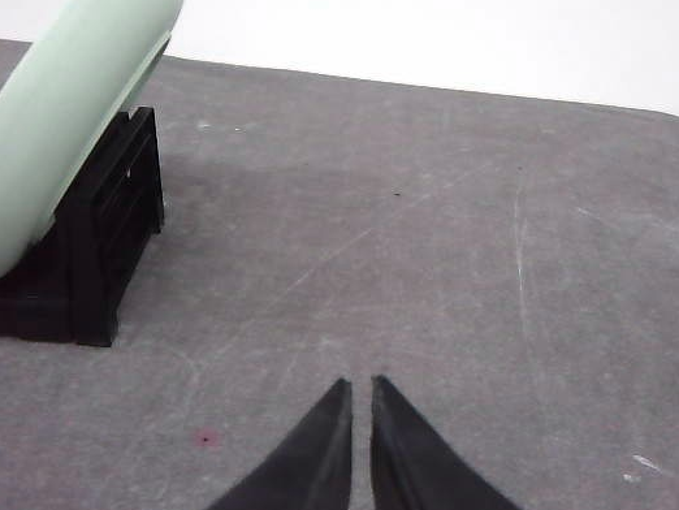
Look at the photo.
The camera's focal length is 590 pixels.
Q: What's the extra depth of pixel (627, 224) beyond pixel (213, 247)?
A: 0.076 m
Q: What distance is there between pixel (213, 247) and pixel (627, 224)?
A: 0.309 m
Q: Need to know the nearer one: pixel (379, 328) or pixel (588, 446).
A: pixel (588, 446)
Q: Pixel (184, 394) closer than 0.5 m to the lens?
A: yes
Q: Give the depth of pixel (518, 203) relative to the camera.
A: 0.458 m
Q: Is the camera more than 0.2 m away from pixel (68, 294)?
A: yes
